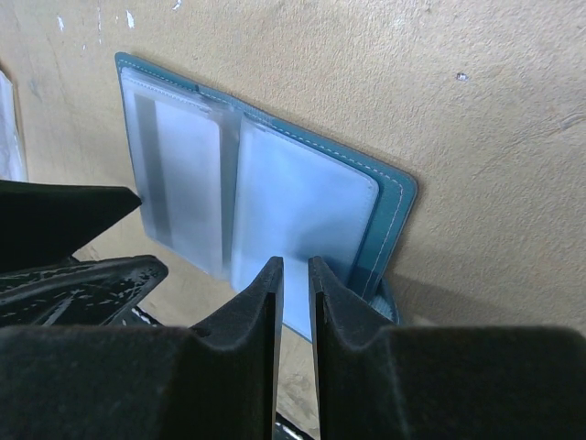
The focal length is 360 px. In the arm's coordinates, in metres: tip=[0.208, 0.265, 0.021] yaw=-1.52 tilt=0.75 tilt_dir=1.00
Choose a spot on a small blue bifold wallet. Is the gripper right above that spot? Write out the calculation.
Small blue bifold wallet: pixel (241, 187)
Spot straight below the gripper: (305, 256)
Error right in the picture ≈ -0.033 m
Error up in the picture ≈ 0.024 m
Picture right, in the arm's axes = (cos(yaw), sin(yaw)) = (cos(-1.52), sin(-1.52)) = (0.051, -0.999)
Picture up, in the arm's axes = (-sin(yaw), cos(yaw)) = (0.999, 0.051)
Move = error right · picture right + error up · picture up = -0.033 · (0.051, -0.999) + 0.024 · (0.999, 0.051) = (0.022, 0.034) m
Goal = tip + move = (0.208, 0.265) + (0.022, 0.034) = (0.230, 0.299) m
Length of the move = √(0.022² + 0.034²) = 0.040 m
Lined up (within 0.02 m)? 0.040 ≥ 0.02, so no
